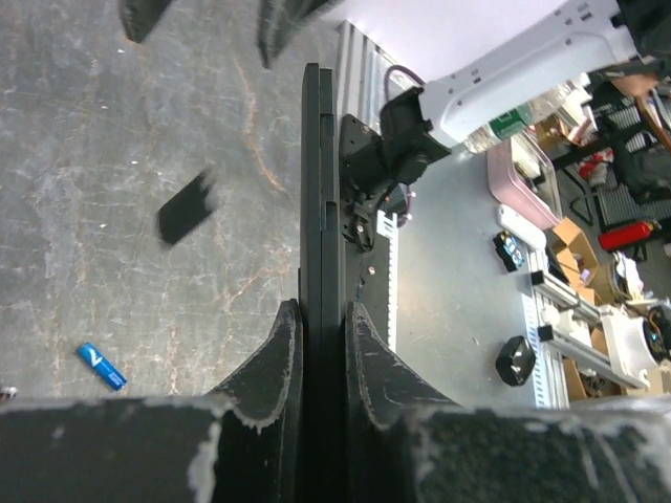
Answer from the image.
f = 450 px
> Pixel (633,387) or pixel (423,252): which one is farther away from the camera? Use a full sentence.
Ranking pixel (633,387) and pixel (423,252) by depth, the farther comes out as pixel (633,387).
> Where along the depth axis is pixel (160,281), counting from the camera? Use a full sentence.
Judging by eye, pixel (160,281) is 39.5 cm from the camera.
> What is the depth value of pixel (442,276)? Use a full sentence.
The depth of pixel (442,276) is 68.7 cm.
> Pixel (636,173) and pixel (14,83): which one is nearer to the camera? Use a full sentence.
Checking pixel (636,173) against pixel (14,83), the one with less depth is pixel (14,83).
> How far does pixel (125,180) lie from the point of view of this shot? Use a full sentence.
Relative to the camera, pixel (125,180) sits at a depth of 40.4 cm.
